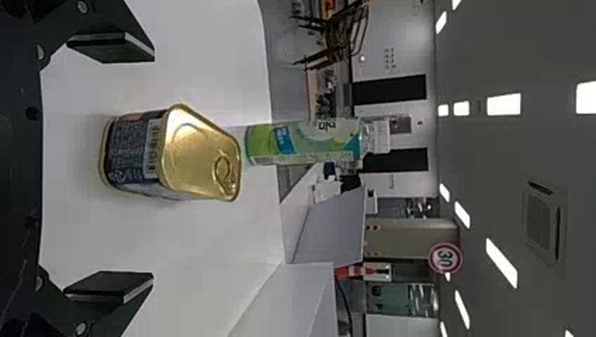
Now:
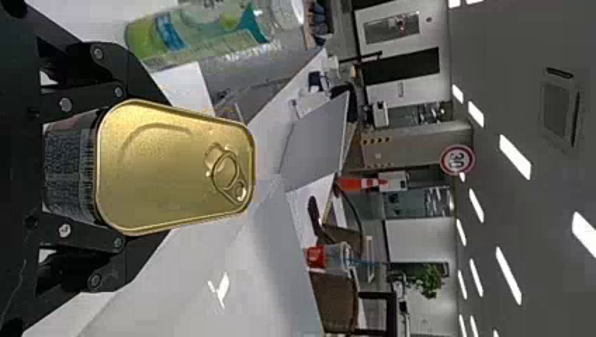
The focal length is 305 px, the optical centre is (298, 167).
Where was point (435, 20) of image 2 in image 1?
[425, 124]
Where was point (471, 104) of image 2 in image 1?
[457, 204]
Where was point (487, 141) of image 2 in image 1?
[473, 242]
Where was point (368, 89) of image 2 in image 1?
[361, 176]
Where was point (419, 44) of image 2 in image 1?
[410, 143]
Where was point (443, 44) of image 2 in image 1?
[432, 146]
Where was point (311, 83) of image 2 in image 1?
[327, 172]
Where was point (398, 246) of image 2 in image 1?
out of view
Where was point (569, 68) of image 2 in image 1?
[548, 185]
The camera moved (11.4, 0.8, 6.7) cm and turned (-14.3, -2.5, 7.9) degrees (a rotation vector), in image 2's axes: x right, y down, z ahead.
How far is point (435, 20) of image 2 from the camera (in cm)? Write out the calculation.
Same point in image 1: (425, 124)
Lens distortion: small
Without the rotation = (425, 124) rotated by (14.3, 2.5, -7.9) degrees = (438, 20)
Disparity in x = 438 - 435 = 3 px, too small to triangulate
Estimated depth ≈ 950.2 cm
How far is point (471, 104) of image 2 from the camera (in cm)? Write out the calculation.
Same point in image 1: (457, 204)
Lens distortion: small
Without the rotation = (457, 204) rotated by (14.3, 2.5, -7.9) degrees = (474, 104)
Disparity in x = 474 - 471 = 3 px, too small to triangulate
Estimated depth ≈ 737.1 cm
